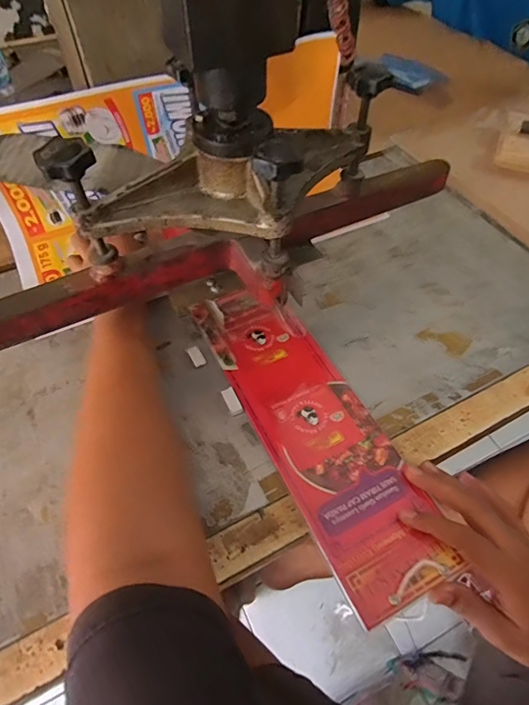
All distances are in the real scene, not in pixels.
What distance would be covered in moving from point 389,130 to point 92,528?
29.14 inches

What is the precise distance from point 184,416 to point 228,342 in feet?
0.310

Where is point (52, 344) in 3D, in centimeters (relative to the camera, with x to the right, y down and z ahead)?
(-23.2, -0.9, 47.0)

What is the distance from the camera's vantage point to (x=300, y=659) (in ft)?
3.449

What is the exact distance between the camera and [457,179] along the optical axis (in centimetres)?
63.5

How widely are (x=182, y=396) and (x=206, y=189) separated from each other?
20.3 cm

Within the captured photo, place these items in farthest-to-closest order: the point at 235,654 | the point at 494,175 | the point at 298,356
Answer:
the point at 494,175 → the point at 298,356 → the point at 235,654

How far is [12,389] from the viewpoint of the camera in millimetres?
436

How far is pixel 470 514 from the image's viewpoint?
34.9 cm

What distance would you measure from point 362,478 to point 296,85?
1.739 ft

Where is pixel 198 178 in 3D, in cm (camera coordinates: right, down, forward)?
(-5.0, -13.2, 32.7)

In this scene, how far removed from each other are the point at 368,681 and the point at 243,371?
0.996m

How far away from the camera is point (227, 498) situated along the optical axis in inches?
14.63

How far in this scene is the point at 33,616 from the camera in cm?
32.2

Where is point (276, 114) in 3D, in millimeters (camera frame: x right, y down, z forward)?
(17, -344, 622)

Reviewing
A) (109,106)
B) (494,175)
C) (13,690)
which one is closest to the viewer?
(13,690)

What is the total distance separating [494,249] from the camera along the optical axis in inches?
22.08

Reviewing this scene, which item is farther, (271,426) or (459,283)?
(459,283)

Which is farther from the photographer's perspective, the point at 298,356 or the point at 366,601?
the point at 298,356

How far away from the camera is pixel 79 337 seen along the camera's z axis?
1.550ft

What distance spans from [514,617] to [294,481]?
191 millimetres

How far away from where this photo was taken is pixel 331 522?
35.7cm
